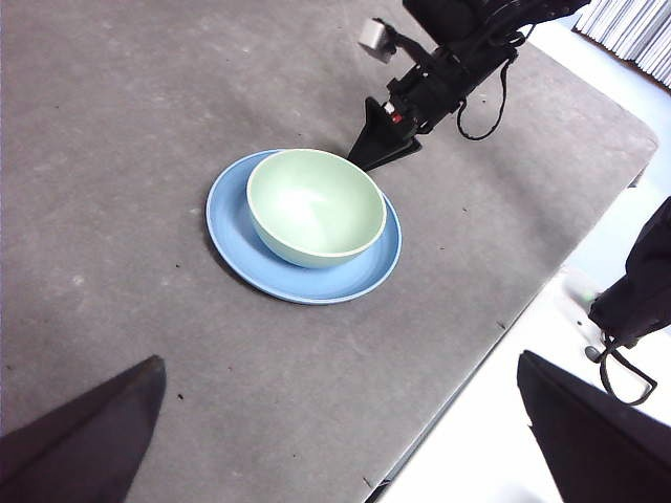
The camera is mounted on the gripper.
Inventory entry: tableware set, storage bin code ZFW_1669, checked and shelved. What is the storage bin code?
The storage bin code is ZFW_1669.
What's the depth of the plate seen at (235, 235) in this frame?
0.463 m
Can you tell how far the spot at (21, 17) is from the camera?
0.589 m
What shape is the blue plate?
Round
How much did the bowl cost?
I can't tell the bowl's price from the photo.
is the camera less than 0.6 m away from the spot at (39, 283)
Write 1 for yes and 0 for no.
1
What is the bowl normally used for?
Holding food
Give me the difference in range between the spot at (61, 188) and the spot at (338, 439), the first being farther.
0.073 m
